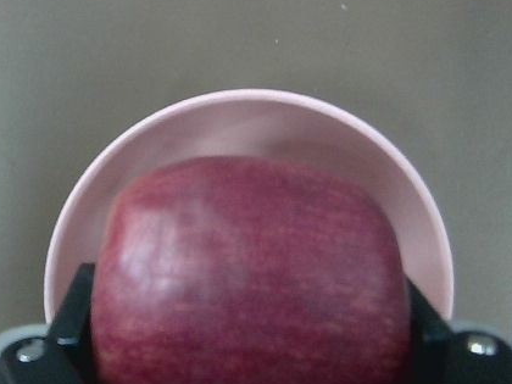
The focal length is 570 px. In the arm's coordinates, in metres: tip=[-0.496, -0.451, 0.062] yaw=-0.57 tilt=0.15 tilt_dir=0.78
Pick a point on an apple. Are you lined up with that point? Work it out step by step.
Apple: pixel (248, 285)
Spot straight below the gripper: (235, 293)
Offset right in the image ≈ -0.001 m
Offset up in the image ≈ 0.014 m
Image right, in the arm's axes = (cos(yaw), sin(yaw)) = (cos(-0.57), sin(-0.57)) = (0.842, -0.540)
Image up, in the arm's axes = (-sin(yaw), cos(yaw)) = (0.540, 0.842)
Move = offset right × image right + offset up × image up = -0.001 × (0.842, -0.540) + 0.014 × (0.540, 0.842) = (0.007, 0.012) m
New position = tip + move = (-0.496, -0.451) + (0.007, 0.012) = (-0.489, -0.439) m
Distance to move = √(0.007² + 0.012²) = 0.014 m
Lined up (within 0.02 m)? 0.014 < 0.02, so yes
